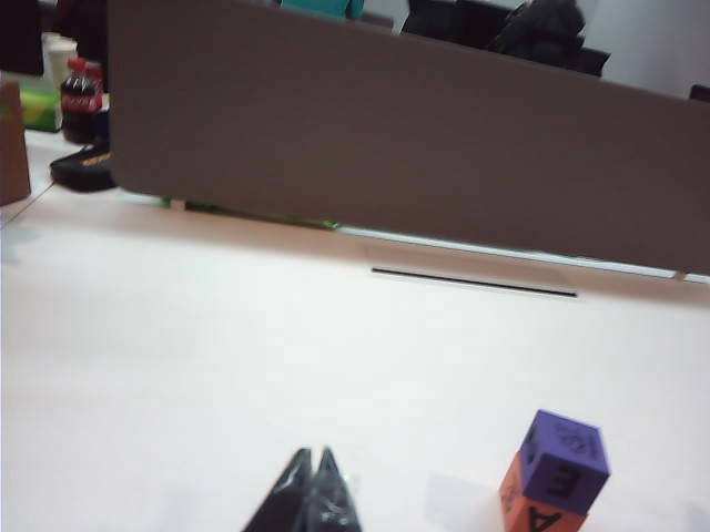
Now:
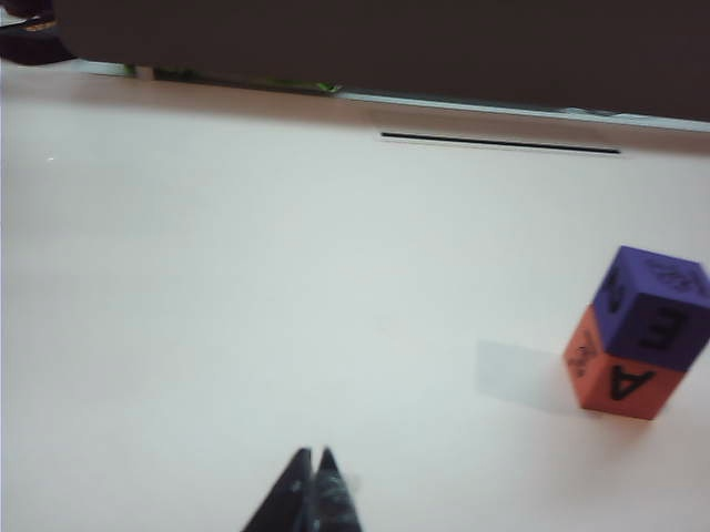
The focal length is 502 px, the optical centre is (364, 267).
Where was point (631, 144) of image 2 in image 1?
[588, 287]
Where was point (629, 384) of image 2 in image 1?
[543, 522]
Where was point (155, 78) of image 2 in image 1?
[186, 209]
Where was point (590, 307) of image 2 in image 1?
[518, 453]
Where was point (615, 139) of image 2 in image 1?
[573, 281]
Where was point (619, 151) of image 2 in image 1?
[576, 294]
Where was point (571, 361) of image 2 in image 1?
[503, 497]
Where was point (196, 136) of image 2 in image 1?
[216, 268]
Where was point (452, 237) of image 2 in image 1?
[420, 374]
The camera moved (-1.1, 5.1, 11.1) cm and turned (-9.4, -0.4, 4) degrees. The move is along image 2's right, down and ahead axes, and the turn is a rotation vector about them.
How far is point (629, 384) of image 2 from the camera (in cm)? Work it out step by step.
Same point in image 1: (543, 522)
Lens distortion: small
Corrected for the turn = (543, 522) rotated by (9.4, 0.4, -4) degrees = (549, 414)
Parallax in x = 549 - 629 = -80 px
Pixels from centre = 549 - 364 = 185 px
Depth = (focal length × move right - pixels from centre × move ahead) / parallax = (502 × (-1.1) - 185 × 11.1) / (-80) = (-552.2 - 2053.5) / (-80) = -2605.7 / (-80) = 32.6 cm
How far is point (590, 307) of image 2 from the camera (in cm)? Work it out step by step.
Same point in image 1: (518, 453)
Lens distortion: small
Corrected for the turn = (518, 453) rotated by (9.4, 0.4, -4) degrees = (524, 354)
Parallax in x = 524 - 590 = -66 px
Pixels from centre = 524 - 364 = 160 px
Depth = (focal length × move right - pixels from centre × move ahead) / parallax = (502 × (-1.1) - 160 × 11.1) / (-66) = (-552.2 - 1776) / (-66) = -2328.2 / (-66) = 35.3 cm
